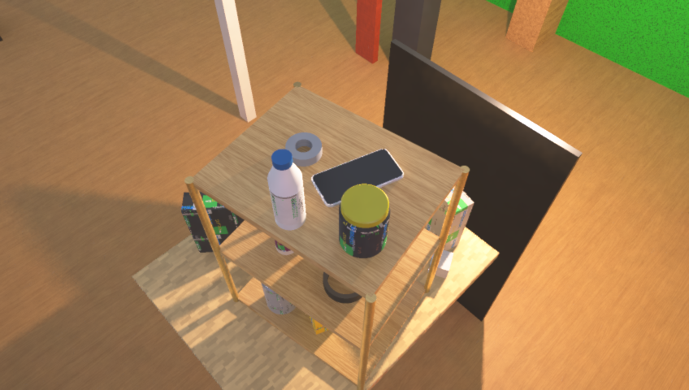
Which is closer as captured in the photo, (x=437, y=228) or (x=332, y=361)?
(x=332, y=361)

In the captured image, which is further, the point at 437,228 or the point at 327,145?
the point at 437,228

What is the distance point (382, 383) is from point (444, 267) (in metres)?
0.94

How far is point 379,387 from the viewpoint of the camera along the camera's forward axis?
2.04m

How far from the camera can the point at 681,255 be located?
2.41 metres

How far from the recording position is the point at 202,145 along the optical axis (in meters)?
2.80

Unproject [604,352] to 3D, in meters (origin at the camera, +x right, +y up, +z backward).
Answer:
(1.097, -0.665, -2.129)

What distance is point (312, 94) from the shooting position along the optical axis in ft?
3.36

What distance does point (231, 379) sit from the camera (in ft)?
3.88

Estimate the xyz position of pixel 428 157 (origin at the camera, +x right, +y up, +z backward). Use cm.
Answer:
(15.5, 7.0, -92.9)

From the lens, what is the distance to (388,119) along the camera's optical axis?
1833mm

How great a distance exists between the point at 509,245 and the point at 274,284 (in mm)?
1001

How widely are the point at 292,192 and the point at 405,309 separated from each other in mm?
634

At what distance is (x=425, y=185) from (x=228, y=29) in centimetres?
182.5

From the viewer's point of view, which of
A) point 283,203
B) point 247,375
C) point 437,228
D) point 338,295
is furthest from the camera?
point 437,228

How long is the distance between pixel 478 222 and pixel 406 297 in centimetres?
62.2

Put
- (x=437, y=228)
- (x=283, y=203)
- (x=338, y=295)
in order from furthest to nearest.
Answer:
(x=437, y=228) → (x=338, y=295) → (x=283, y=203)

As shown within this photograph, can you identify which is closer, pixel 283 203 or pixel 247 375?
pixel 283 203

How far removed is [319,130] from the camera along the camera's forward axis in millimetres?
967

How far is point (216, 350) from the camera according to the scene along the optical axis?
4.006 ft

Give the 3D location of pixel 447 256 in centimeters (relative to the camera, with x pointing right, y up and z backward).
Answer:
(27.1, -16.2, -132.8)

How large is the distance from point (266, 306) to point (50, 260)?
5.297ft

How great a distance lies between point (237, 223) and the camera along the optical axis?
127.8 centimetres
